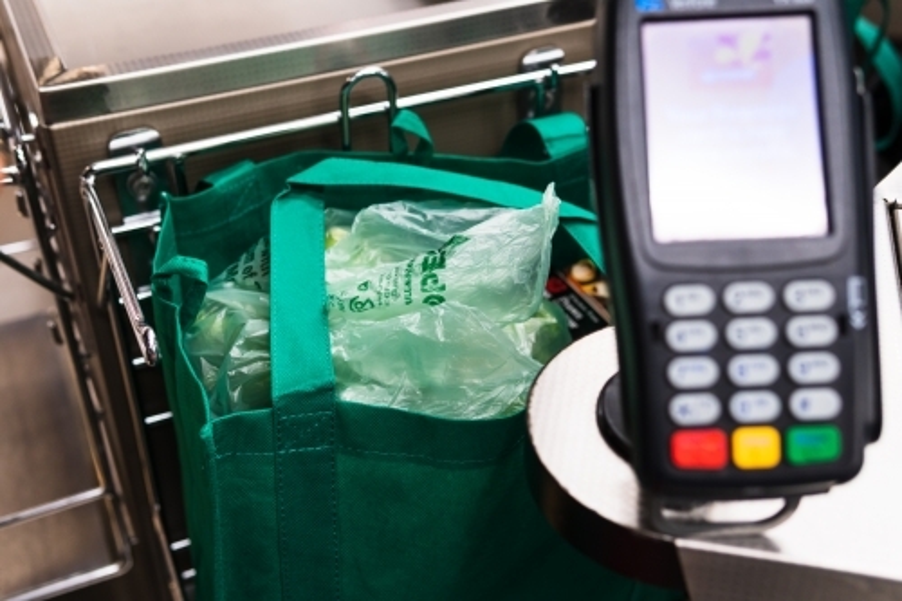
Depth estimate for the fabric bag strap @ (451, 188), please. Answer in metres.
1.169 metres.
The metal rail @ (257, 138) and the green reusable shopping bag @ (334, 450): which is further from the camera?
The metal rail.
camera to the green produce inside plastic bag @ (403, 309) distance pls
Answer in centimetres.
109.3 centimetres.
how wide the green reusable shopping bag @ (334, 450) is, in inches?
13.1 inches.
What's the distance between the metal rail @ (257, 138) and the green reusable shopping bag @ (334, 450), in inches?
11.9 inches.
